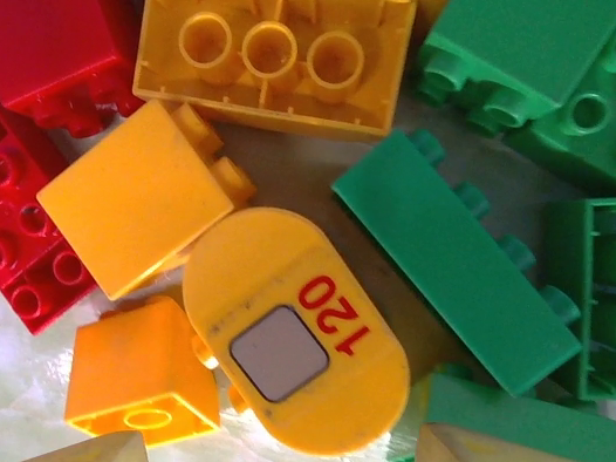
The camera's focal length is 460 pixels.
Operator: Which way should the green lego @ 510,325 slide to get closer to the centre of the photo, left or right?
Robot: left
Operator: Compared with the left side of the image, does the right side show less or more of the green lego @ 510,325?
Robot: more
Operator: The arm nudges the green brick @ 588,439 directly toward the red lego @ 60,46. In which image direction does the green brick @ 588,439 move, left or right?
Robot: left
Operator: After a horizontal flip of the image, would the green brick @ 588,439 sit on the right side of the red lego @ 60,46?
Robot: no
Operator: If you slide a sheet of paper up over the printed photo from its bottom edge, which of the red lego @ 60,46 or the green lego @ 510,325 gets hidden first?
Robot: the green lego
